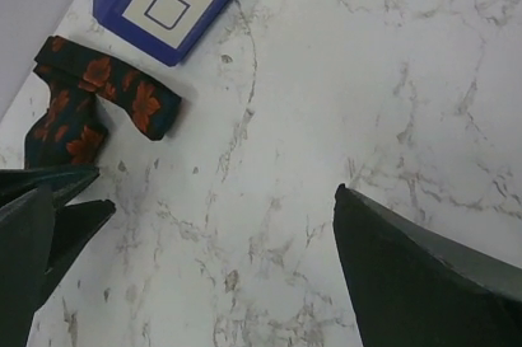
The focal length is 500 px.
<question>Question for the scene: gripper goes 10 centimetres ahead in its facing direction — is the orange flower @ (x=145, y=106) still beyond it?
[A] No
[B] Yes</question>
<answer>B</answer>
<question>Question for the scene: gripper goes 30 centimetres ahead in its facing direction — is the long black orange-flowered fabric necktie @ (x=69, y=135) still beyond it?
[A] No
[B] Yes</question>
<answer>A</answer>
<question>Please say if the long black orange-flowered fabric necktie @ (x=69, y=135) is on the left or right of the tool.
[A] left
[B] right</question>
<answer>A</answer>
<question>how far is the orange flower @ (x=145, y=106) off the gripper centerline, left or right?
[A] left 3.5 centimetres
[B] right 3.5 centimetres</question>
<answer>A</answer>
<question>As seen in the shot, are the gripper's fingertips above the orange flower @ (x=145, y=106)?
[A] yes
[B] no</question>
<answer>B</answer>
